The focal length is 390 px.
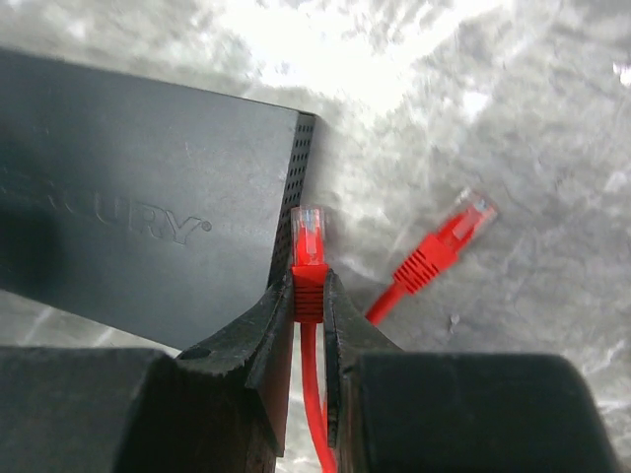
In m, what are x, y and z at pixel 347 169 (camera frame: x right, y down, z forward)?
(0.009, -0.025, 0.148)

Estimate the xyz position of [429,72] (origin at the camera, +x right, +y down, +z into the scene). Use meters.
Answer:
(0.037, -0.056, 0.134)

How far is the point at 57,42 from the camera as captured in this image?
0.161 m

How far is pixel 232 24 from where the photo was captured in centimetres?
14.4

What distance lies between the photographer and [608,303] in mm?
139

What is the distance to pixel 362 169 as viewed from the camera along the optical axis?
0.147 meters

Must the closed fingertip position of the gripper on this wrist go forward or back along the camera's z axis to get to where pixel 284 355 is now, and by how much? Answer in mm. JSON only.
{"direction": "back", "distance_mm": 44}

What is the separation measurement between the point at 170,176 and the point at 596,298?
160 mm

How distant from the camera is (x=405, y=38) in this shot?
133mm

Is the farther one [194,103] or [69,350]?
[194,103]

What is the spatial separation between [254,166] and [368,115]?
0.152 feet

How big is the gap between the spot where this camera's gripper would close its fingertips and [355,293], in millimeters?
22

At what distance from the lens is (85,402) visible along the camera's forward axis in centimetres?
3.1

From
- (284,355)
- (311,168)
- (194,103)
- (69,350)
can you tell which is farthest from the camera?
(311,168)

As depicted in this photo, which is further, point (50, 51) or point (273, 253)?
point (50, 51)

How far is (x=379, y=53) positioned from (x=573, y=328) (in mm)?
124

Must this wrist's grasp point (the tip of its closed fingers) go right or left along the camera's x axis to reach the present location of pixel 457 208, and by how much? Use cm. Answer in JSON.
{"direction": "right", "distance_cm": 5.5}

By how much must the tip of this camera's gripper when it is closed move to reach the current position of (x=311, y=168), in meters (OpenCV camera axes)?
(0.001, -0.044, 0.002)

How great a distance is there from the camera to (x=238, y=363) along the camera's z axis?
0.066 metres

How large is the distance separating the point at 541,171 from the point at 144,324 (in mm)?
160

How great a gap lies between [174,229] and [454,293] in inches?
4.27

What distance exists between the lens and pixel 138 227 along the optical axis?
144mm

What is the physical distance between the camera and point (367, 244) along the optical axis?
153mm

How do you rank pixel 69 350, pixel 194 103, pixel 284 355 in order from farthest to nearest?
pixel 194 103
pixel 284 355
pixel 69 350

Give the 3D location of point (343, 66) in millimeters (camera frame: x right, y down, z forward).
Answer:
(7, -61, 140)

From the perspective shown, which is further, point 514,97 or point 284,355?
point 514,97

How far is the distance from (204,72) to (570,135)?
0.135 m
